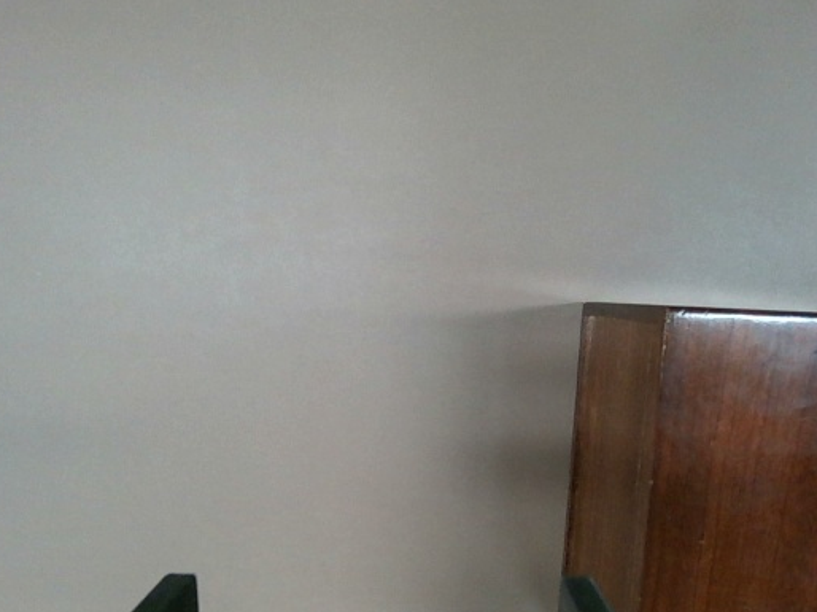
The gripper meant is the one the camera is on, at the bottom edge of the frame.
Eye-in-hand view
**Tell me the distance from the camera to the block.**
The block sits about 0.396 m away.

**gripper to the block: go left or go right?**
Right for the block.

